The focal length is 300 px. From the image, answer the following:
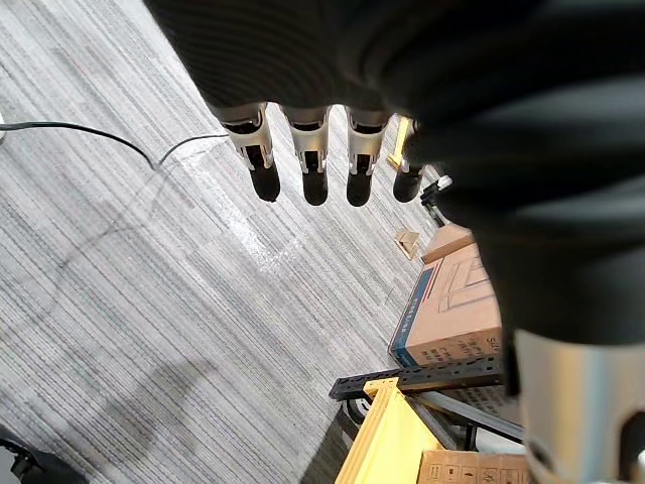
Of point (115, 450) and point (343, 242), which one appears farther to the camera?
point (343, 242)

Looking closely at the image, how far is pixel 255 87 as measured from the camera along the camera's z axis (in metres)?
0.079

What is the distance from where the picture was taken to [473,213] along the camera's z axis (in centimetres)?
5.9

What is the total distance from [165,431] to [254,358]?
0.200 m

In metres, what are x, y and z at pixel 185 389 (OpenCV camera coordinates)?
(-0.277, 0.263, 0.581)

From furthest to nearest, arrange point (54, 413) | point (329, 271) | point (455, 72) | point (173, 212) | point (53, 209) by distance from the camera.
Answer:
1. point (329, 271)
2. point (173, 212)
3. point (53, 209)
4. point (54, 413)
5. point (455, 72)

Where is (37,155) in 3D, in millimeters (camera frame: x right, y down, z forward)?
(-540, -174, 559)

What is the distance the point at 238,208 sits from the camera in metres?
0.795

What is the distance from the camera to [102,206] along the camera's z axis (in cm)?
59.6

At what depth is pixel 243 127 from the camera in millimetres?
112

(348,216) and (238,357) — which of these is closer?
(238,357)

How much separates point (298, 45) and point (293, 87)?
1.3cm

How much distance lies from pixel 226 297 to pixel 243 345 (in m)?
0.111

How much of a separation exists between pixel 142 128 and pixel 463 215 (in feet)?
2.710

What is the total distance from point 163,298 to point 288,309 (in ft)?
0.935

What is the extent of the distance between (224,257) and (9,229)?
1.169ft

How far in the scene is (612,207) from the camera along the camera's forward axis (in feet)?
0.148

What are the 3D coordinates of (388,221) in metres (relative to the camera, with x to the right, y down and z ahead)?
(0.226, -0.118, 1.227)

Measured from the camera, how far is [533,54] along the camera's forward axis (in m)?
0.042

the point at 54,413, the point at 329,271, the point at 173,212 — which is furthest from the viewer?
the point at 329,271

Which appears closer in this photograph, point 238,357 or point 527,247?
point 527,247

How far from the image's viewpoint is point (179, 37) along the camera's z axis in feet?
0.217

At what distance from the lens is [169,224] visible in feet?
2.181
